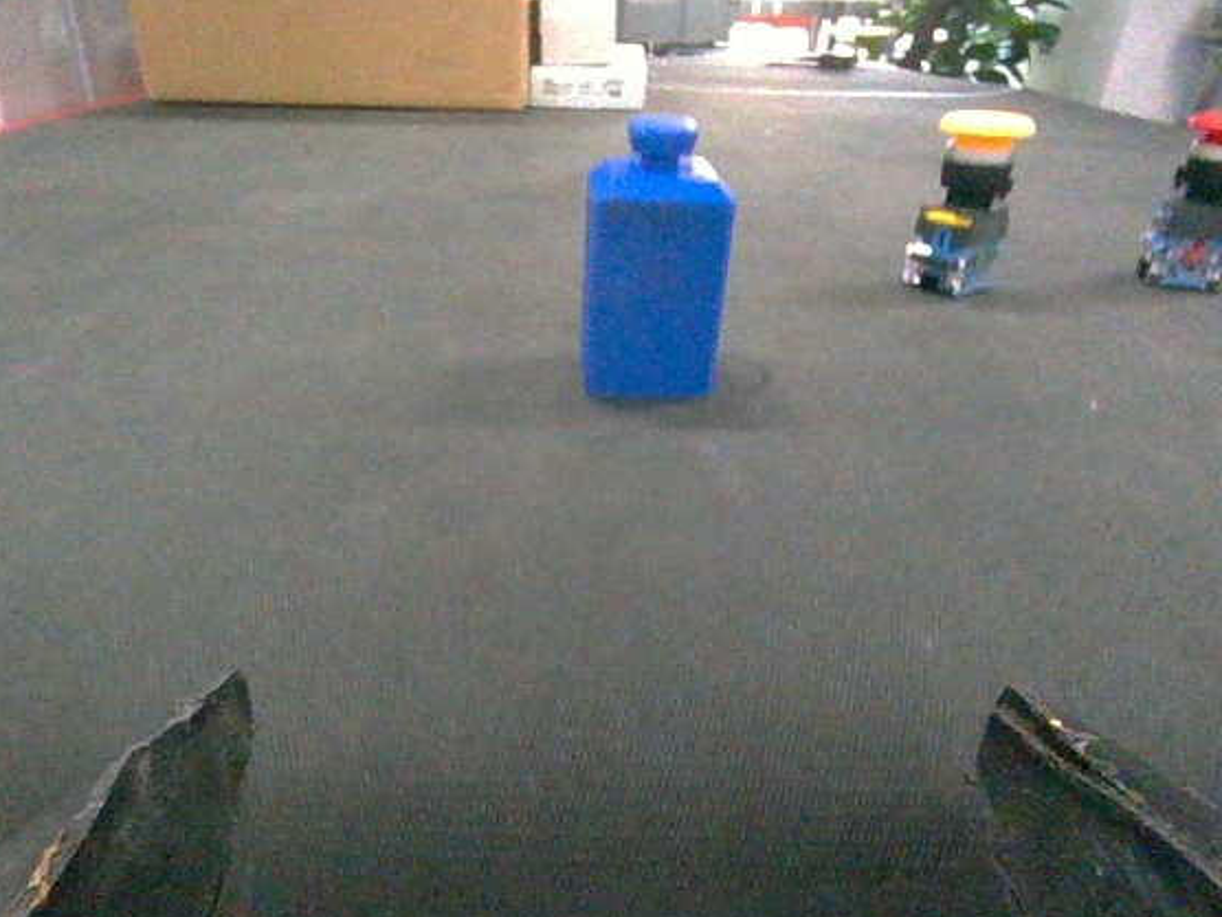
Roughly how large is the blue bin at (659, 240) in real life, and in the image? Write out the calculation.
Physical span ≈ 9.4 cm
Edges: (653, 398), (665, 117)
Span in the image = √((665 - 653)² + (398 - 117)²) = 281 px
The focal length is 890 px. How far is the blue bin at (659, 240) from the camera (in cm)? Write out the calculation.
Distance = focal length · physical span / span in the image = 890 · 9.4 / 281 = 29.8 cm
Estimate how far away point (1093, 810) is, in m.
0.081
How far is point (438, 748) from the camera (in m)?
0.191
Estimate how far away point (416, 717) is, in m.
0.197
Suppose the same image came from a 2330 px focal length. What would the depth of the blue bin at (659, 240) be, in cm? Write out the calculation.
Distance = focal length · physical span / span in the image = 2330 · 9.4 / 281 = 77.9 cm
